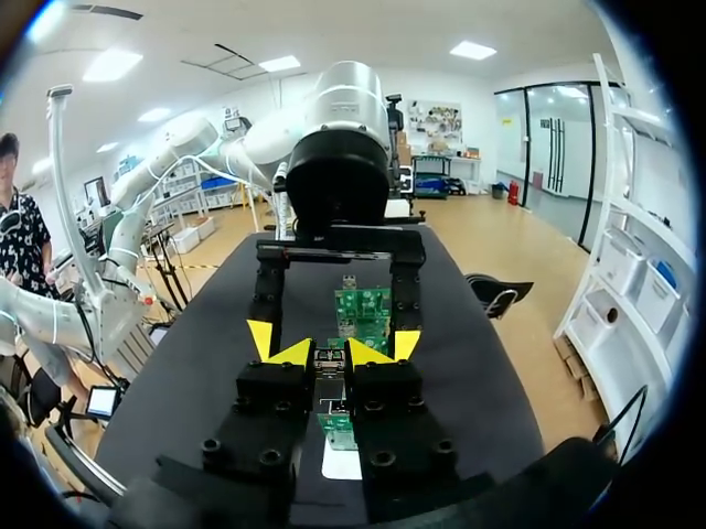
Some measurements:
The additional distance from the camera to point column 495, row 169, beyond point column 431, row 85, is 63cm.
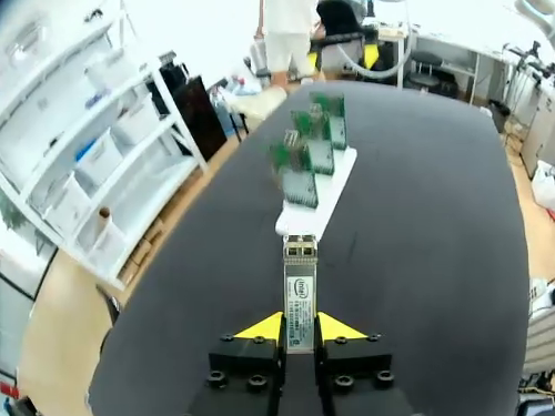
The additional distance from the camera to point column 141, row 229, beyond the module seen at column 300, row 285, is 133cm.
